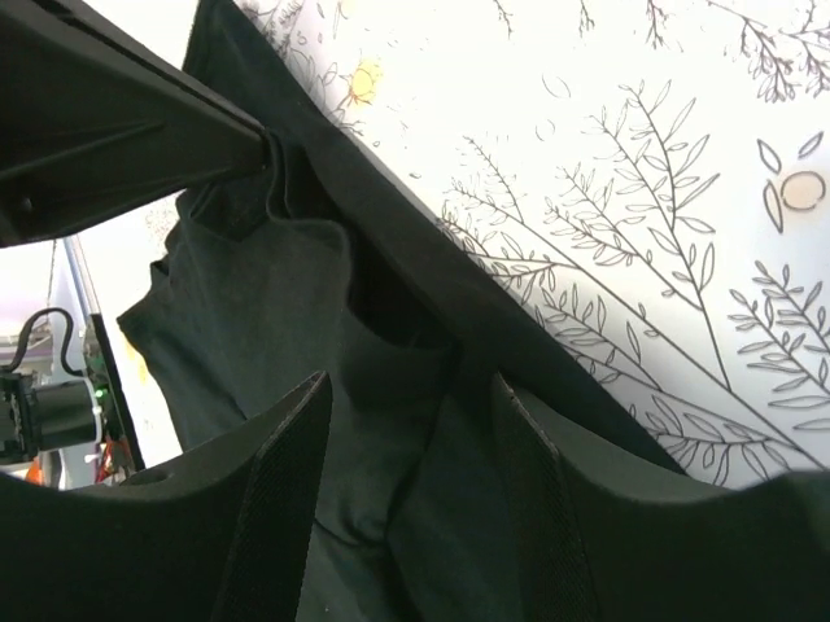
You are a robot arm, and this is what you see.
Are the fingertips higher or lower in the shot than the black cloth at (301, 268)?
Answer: lower
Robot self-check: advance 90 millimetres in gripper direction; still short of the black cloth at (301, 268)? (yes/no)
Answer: no
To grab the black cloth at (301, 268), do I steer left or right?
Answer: left
